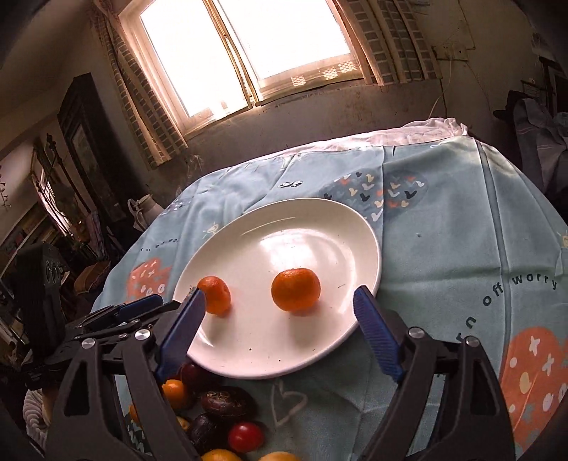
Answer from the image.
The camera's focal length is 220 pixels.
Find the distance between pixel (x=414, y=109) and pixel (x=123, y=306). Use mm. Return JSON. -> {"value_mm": 1169}
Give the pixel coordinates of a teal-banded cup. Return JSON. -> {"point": null}
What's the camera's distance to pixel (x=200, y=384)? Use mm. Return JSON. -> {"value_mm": 158}
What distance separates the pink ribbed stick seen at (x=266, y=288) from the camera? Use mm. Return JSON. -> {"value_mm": null}
